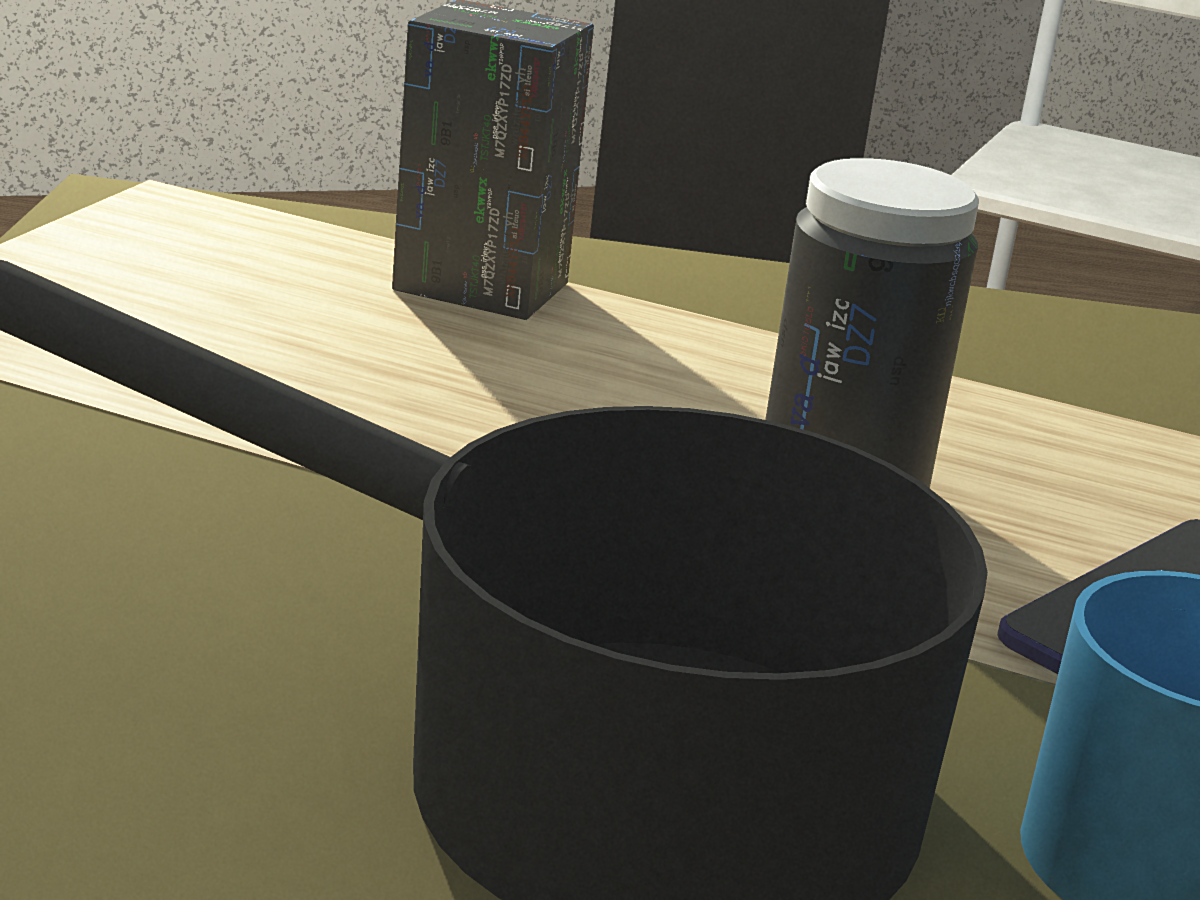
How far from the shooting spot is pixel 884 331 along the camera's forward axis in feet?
2.48

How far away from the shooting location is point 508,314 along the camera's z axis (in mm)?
966

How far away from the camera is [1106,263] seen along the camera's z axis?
149.55 inches

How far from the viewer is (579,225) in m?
3.68

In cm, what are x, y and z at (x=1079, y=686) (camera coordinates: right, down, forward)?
(14.2, 7.0, 57.2)

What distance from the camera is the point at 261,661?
663 mm

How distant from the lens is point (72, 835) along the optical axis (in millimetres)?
568

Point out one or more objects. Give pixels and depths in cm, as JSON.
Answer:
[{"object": "mug", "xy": [1123, 746], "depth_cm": 55.9}, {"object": "pot", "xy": [644, 576], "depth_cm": 68.0}]

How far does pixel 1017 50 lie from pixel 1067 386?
10.878 feet

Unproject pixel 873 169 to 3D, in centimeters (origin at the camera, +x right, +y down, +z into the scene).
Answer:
(11.1, -11.4, 78.3)

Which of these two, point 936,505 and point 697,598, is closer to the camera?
point 936,505

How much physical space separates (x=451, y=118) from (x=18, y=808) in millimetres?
459

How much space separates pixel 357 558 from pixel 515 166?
0.896 ft

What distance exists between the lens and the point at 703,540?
67.4cm

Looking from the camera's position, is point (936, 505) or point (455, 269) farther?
point (455, 269)

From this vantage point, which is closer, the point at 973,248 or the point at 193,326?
the point at 973,248

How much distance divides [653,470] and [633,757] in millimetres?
162

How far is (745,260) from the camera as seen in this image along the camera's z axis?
3.548ft
